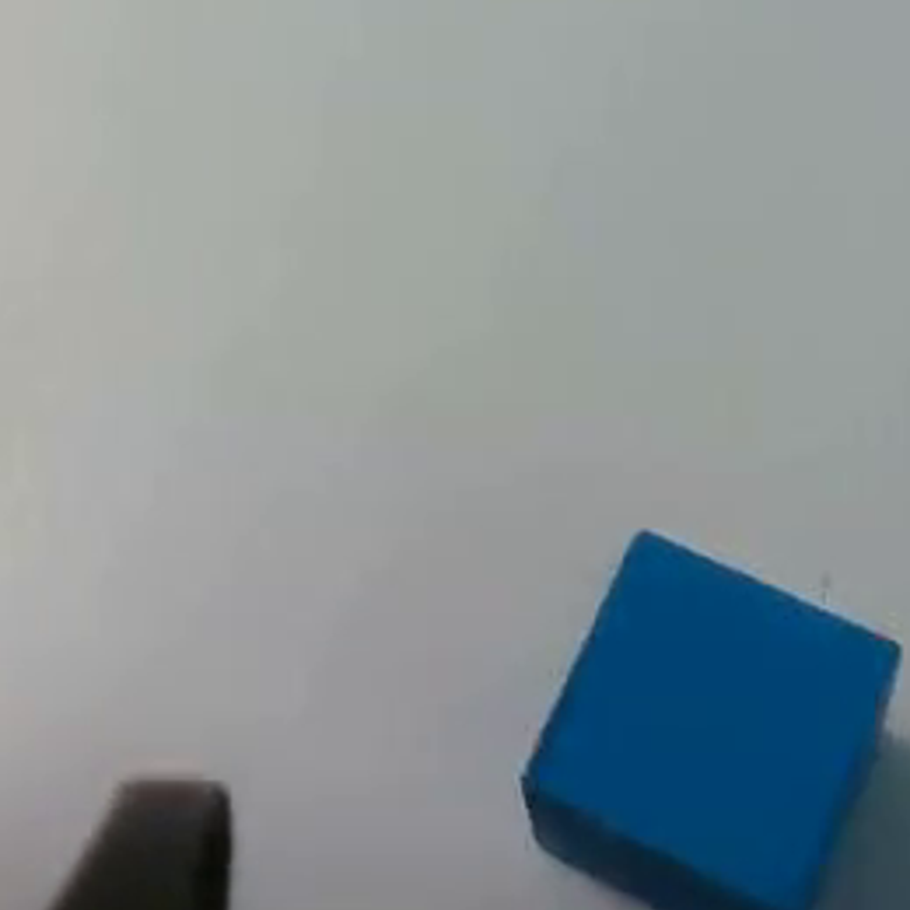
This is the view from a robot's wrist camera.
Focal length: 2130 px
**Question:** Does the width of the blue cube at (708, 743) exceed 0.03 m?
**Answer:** Yep.

